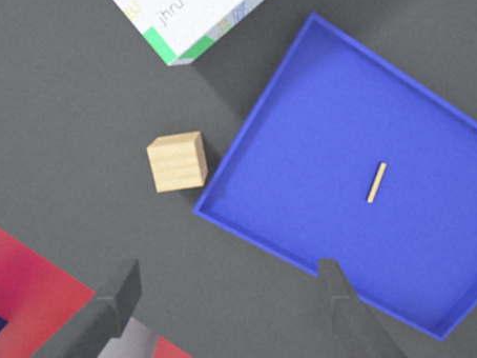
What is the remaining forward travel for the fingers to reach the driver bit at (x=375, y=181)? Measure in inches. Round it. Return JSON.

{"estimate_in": 7}

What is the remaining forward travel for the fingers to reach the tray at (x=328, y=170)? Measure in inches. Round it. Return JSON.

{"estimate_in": 7}

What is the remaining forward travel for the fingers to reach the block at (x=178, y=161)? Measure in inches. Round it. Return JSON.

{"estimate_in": 5}

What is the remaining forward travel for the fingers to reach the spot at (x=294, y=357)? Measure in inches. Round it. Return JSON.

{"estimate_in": 7}

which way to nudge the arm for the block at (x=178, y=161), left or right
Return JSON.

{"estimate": "left"}

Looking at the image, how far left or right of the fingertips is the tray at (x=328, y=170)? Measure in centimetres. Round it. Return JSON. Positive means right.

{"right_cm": 8}

